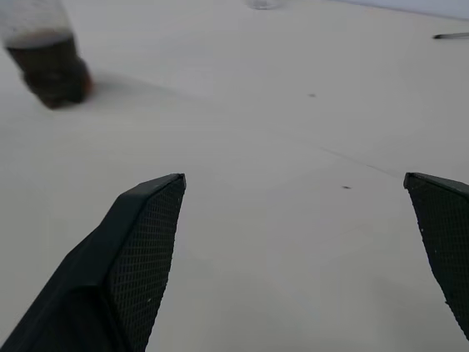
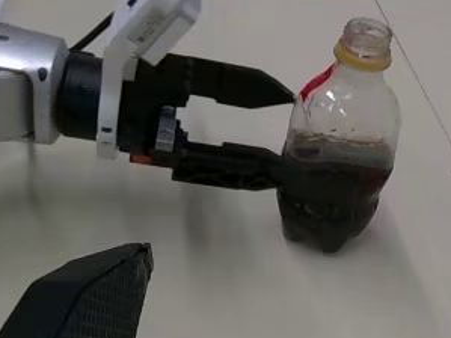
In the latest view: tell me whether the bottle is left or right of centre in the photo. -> right
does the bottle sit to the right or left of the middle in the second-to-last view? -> left
